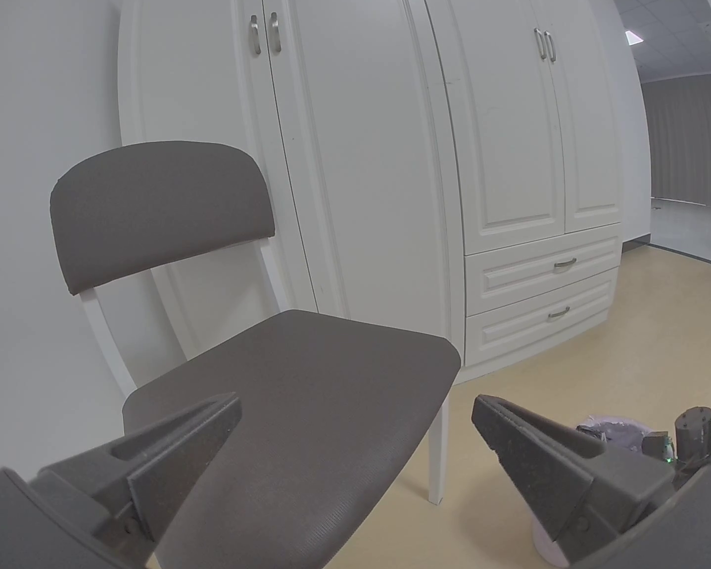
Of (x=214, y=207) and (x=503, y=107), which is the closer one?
(x=214, y=207)

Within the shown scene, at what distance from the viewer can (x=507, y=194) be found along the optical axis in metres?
0.61

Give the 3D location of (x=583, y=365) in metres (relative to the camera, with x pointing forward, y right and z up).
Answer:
(0.701, 0.805, -0.297)

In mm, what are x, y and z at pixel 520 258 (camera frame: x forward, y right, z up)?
(669, 483, 72)

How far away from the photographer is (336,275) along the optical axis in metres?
0.61

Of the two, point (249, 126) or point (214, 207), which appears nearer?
point (214, 207)

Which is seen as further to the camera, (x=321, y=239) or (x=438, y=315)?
(x=438, y=315)

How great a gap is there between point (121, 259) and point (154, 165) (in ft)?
0.52

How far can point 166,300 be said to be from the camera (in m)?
0.56

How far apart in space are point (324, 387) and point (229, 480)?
14.0cm

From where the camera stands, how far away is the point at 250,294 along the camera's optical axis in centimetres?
58.7

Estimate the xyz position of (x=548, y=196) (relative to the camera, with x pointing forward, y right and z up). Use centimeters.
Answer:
(62.5, 57.6, 25.8)

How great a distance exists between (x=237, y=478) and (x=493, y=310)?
744mm

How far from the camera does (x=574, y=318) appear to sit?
796 millimetres

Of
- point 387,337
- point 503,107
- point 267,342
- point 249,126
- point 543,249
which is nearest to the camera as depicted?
point 387,337

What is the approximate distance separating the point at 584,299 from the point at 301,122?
3.650ft

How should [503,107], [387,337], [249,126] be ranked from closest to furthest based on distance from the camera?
[387,337] → [249,126] → [503,107]

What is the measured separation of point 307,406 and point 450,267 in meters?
0.52

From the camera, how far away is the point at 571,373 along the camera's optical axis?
689 millimetres

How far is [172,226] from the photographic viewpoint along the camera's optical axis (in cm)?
35.2

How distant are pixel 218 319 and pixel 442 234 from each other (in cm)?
60.0

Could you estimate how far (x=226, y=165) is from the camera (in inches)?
16.61

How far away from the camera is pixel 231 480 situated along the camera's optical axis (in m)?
0.18
